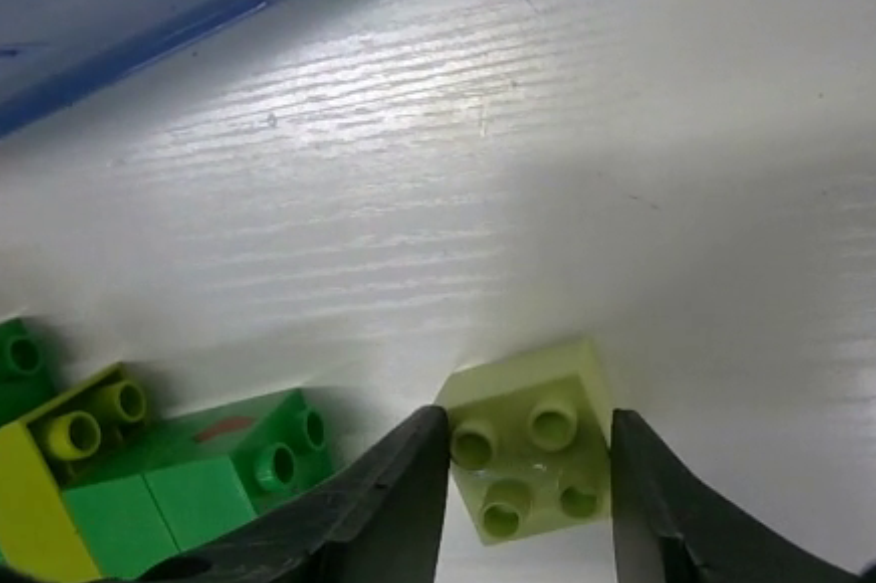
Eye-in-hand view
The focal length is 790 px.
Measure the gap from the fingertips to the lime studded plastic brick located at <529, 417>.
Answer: 0.006 m
